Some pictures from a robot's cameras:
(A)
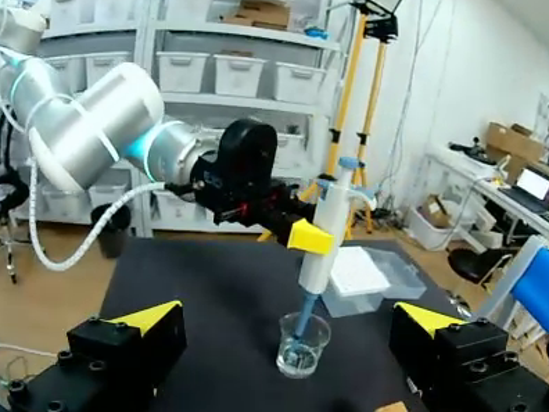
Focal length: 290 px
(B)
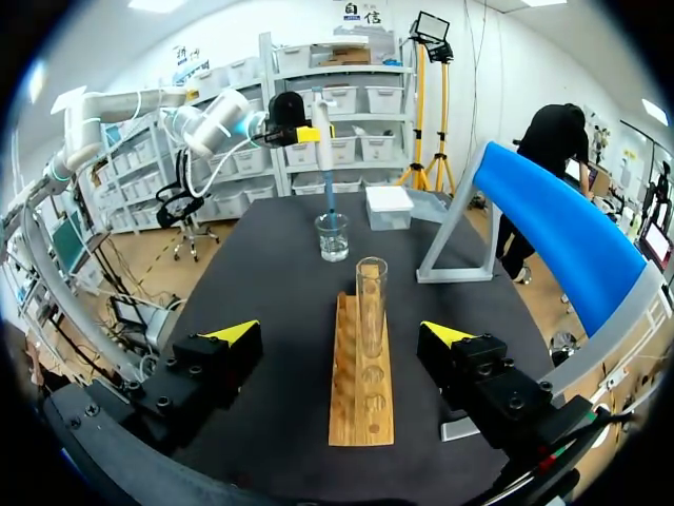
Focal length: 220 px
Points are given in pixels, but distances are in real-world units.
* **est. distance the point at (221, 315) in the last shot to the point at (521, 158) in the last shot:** 0.51m.
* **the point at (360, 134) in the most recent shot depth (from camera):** 1.60m.
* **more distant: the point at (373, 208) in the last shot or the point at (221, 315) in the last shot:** The point at (373, 208) in the last shot.
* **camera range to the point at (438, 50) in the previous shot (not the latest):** 2.11m.
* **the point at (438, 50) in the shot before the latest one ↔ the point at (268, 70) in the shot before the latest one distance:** 1.65m.
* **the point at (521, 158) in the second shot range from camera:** 0.17m.
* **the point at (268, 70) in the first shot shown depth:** 1.86m.
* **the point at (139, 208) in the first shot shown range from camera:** 1.76m.
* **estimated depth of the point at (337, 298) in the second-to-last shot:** 0.47m.
